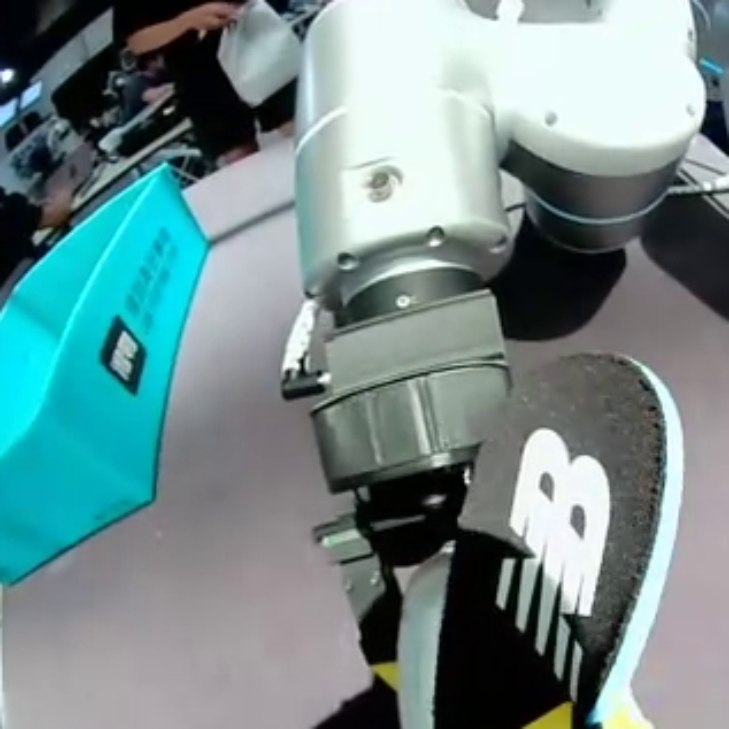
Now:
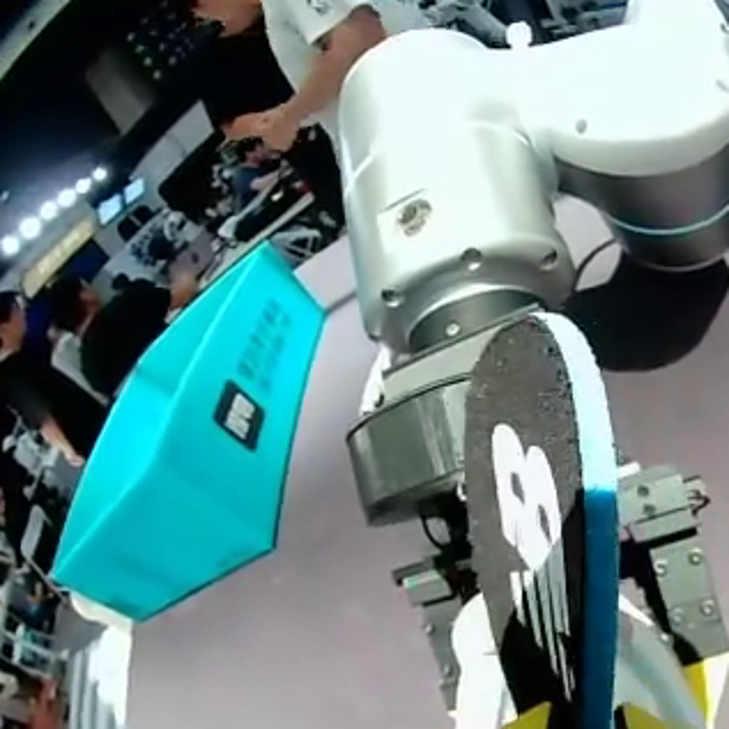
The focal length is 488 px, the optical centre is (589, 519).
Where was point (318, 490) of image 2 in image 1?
[199, 437]
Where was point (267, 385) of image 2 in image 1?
[150, 321]
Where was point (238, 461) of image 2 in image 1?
[120, 405]
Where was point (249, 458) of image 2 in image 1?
[131, 402]
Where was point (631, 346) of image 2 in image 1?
[527, 316]
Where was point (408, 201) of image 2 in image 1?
[377, 165]
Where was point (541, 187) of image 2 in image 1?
[494, 167]
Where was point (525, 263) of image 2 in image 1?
[478, 245]
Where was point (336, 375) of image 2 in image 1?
[220, 314]
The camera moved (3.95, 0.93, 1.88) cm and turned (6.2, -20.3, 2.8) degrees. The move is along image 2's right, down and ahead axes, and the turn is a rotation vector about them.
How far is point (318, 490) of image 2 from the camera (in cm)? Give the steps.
In image 1: (199, 437)
Lens distortion: too large to triangulate
Estimated depth ≈ 36.6 cm
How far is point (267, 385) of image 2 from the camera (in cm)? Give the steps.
In image 1: (150, 321)
Lens distortion: too large to triangulate
Estimated depth ≈ 39.2 cm
